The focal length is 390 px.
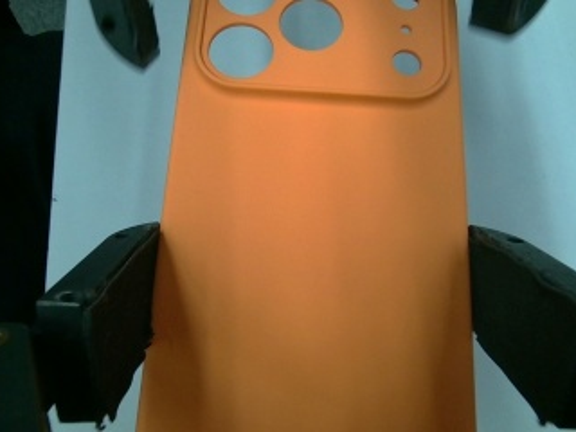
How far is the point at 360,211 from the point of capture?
84 mm

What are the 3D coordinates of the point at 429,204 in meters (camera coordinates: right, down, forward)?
(0.030, -0.003, 0.085)

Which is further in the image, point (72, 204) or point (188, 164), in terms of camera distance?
point (72, 204)

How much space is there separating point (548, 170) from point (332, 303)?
19.6 centimetres

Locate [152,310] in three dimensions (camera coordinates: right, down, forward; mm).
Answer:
(-27, 19, 77)

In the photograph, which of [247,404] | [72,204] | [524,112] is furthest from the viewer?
[524,112]

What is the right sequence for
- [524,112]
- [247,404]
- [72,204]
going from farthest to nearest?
[524,112]
[72,204]
[247,404]

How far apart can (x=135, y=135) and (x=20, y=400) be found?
0.599 feet

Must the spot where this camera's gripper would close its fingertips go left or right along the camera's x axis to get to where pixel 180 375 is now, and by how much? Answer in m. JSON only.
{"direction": "left", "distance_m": 0.025}

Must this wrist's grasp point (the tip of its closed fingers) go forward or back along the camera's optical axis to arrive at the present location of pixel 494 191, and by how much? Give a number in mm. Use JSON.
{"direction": "forward", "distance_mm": 99}

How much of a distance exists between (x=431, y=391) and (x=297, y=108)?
64 mm

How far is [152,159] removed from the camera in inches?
8.08

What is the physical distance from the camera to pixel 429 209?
85 mm

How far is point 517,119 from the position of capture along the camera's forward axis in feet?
0.73

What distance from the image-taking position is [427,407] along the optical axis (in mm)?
77

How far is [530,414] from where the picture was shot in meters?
0.18

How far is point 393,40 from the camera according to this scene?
0.305ft

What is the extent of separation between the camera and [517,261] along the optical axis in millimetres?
70

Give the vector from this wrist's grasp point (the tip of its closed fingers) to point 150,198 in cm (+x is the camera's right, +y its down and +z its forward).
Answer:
(-7.5, -1.5, 8.7)

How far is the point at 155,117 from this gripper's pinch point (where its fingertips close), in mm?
139

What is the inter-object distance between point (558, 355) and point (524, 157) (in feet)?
0.61

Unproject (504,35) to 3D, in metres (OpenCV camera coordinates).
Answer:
(0.057, -0.047, 0.104)

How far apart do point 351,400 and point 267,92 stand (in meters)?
0.07

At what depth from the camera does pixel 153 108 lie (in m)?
0.21

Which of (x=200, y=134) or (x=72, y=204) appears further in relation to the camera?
(x=72, y=204)

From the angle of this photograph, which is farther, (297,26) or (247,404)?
(297,26)
